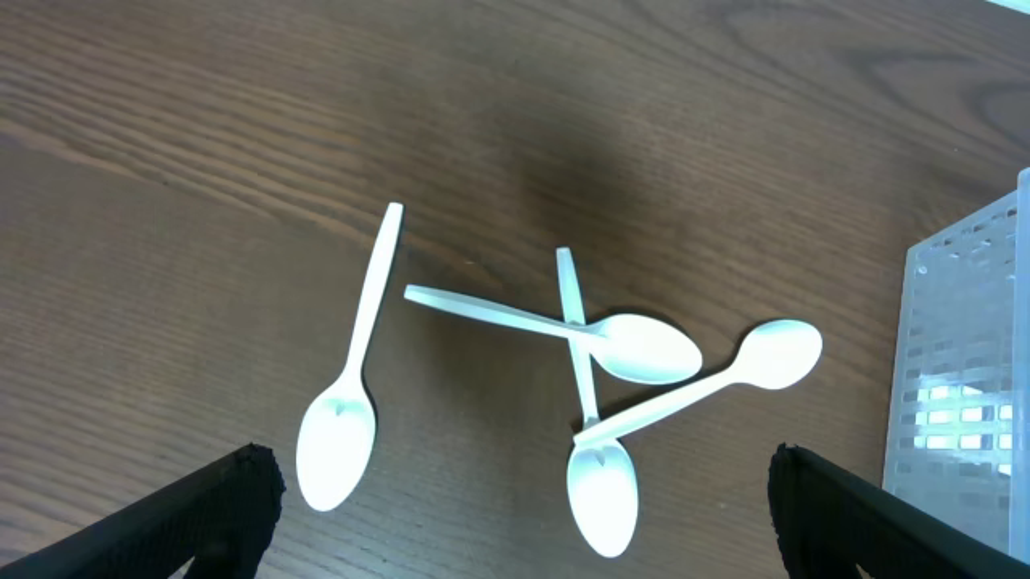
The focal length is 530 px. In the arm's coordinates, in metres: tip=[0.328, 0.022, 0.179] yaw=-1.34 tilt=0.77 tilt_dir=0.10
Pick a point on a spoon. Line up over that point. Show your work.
Spoon: pixel (338, 427)
Where the gripper would land: (468, 463)
Gap right in the picture ≈ -0.067 m
Gap up in the picture ≈ 0.017 m
Picture right, in the arm's axes = (cos(yaw), sin(yaw)) = (cos(-1.34), sin(-1.34)) = (0.229, -0.973)
Picture up, in the arm's axes = (-sin(yaw), cos(yaw)) = (0.973, 0.229)
Move = gap right × picture right + gap up × picture up = -0.067 × (0.229, -0.973) + 0.017 × (0.973, 0.229) = (0.001, 0.069) m
Target = tip + move = (0.328, 0.022) + (0.001, 0.069) = (0.329, 0.091) m
Distance to move = √(0.001² + 0.069²) = 0.069 m
Lined up before moving (within 0.02 m)? 0.069 ≥ 0.02, so no
